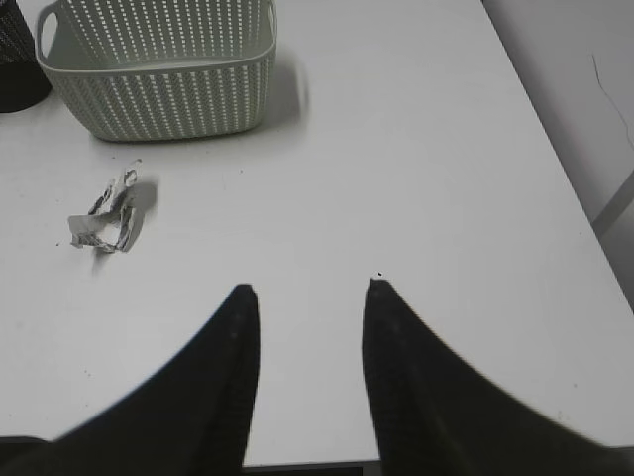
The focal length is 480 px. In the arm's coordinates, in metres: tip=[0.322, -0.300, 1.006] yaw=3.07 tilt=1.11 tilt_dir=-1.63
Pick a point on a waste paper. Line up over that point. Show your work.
Waste paper: at (107, 213)
Spot straight below the gripper: below the picture
Error right in the picture: about -0.170 m
Error up in the picture: about 0.203 m
Picture right, in the arm's axes = (cos(yaw), sin(yaw)) = (cos(3.07), sin(3.07)) = (-0.997, 0.072)
Picture up, in the arm's axes = (-sin(yaw), cos(yaw)) = (-0.072, -0.997)
Move = error right * picture right + error up * picture up = -0.170 * (-0.997, 0.072) + 0.203 * (-0.072, -0.997) = (0.155, -0.215) m
Target = tip + move = (0.322, -0.300) + (0.155, -0.215) = (0.477, -0.515) m
Distance to move = sqrt(0.155^2 + (-0.215)^2) = 0.265 m
Already lined up (within 0.02 m)? 0.265 >= 0.02, so no
